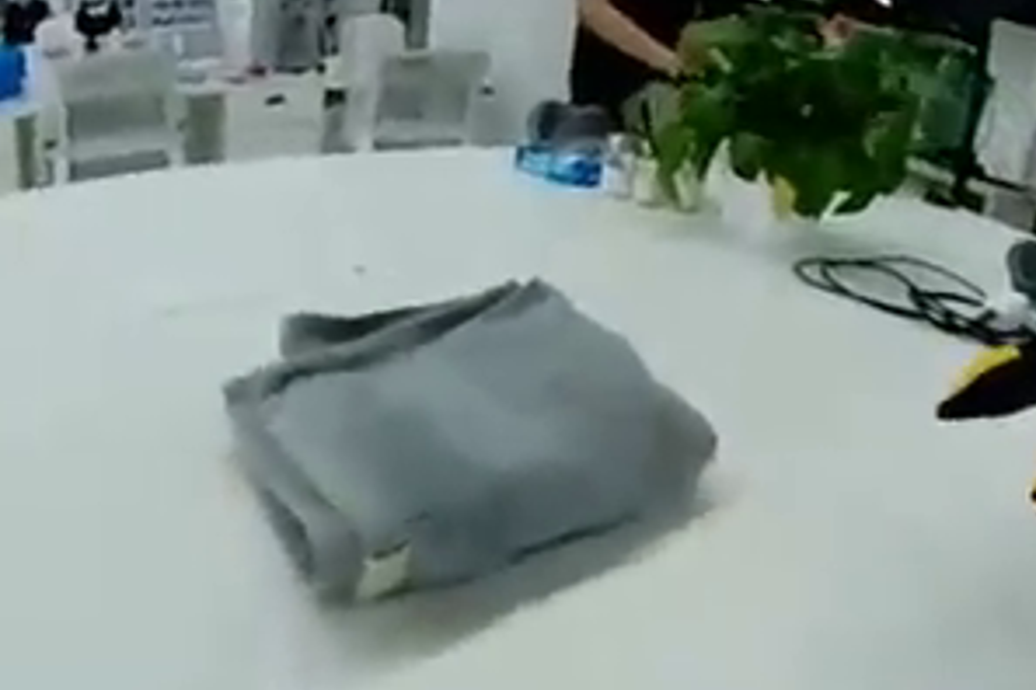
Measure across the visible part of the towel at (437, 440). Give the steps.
Actual span ≈ 19.9 cm
Edge pixels: (246, 472), (683, 399)
Span in pixels = √((683 − 246)² + (472 − 399)²) = 443 px
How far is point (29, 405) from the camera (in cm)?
34.8
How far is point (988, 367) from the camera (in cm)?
27.6
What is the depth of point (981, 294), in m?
0.858
